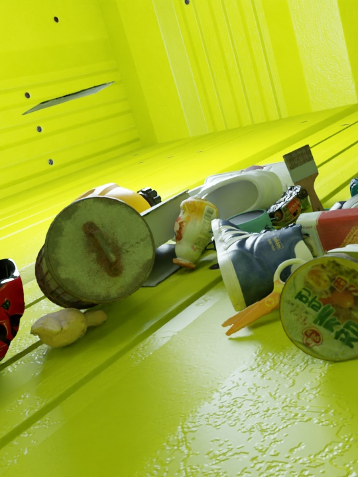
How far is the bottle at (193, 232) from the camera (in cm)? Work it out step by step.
Edge pixels: (203, 198), (182, 267)
Real span across the line of sight ≈ 11.3 cm
Span in the image = √((203 - 182)² + (267 - 198)²) = 72 px
Focal length ≈ 610 px
Depth = focal length · real span / span in the image = 610 · 11.3 / 72 = 95.7 cm
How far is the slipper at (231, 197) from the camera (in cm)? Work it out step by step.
Edge pixels: (192, 197), (279, 177)
Real span across the line of sight ≈ 15.6 cm
Span in the image = √((279 - 192)² + (197 - 177)²) = 89 px
Depth = focal length · real span / span in the image = 610 · 15.6 / 89 = 106.9 cm
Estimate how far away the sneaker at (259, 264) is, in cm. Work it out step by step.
Edge pixels: (216, 256), (312, 256)
Real span across the line of sight ≈ 12.6 cm
Span in the image = 312 - 216 = 96 px
Depth = focal length · real span / span in the image = 610 · 12.6 / 96 = 80.1 cm
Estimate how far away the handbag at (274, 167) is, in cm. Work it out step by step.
Edge pixels: (204, 180), (314, 179)
Real span across the line of sight ≈ 21.1 cm
Span in the image = √((314 - 204)² + (180 - 179)²) = 110 px
Depth = focal length · real span / span in the image = 610 · 21.1 / 110 = 117.0 cm
